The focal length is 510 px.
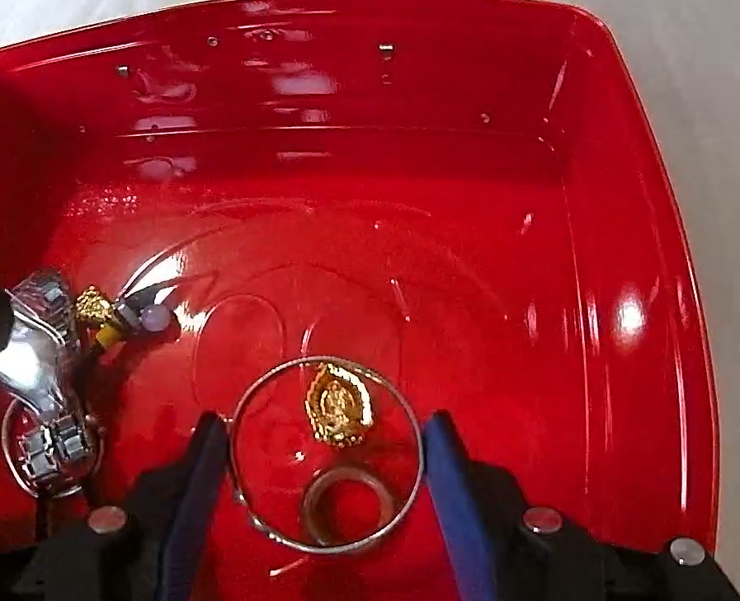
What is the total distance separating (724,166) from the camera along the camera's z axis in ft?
0.640

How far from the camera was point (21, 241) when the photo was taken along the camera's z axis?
7.29 inches

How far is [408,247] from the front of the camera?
0.588ft

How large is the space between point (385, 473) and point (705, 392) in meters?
0.095

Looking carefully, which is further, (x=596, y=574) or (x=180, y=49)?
(x=180, y=49)

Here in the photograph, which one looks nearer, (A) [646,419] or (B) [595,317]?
(A) [646,419]

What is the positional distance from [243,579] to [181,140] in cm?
17.4

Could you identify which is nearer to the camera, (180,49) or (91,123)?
(180,49)

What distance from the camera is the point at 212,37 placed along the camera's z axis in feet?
0.512

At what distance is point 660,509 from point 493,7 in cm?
15.0

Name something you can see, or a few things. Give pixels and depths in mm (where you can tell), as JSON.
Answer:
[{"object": "red tin box", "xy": [631, 107], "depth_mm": 121}, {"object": "gold pendant", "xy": [338, 404], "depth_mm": 152}, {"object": "ring", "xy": [351, 509]}, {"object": "thin silver bangle", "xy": [412, 419]}, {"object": "watch", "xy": [44, 370], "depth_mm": 145}]

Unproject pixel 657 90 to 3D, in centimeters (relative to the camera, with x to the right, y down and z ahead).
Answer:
(15.0, -10.6, 21.3)

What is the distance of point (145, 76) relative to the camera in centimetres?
17.0

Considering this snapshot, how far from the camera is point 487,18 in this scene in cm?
14.4

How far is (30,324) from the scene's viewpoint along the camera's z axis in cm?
15.0

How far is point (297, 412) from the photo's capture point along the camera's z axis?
15.7 centimetres

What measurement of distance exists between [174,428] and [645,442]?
0.142 m

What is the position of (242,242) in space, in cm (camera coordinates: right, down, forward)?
(-4.7, -2.1, 18.2)
